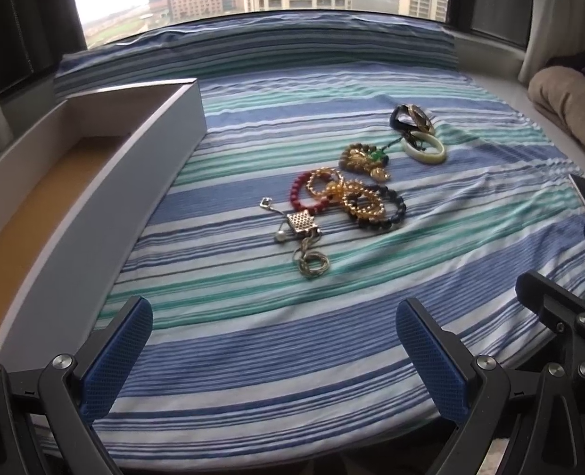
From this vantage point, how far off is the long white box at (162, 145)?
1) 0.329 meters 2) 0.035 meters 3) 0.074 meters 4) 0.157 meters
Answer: 1
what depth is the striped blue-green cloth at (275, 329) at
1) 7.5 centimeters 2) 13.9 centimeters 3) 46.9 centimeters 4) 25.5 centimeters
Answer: 4
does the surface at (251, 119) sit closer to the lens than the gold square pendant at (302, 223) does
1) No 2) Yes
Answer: 1
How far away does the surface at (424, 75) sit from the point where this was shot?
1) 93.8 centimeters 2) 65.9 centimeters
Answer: 2
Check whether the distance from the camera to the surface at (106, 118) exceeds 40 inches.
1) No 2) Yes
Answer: 1
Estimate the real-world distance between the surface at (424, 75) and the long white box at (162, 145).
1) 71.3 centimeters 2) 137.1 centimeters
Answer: 1
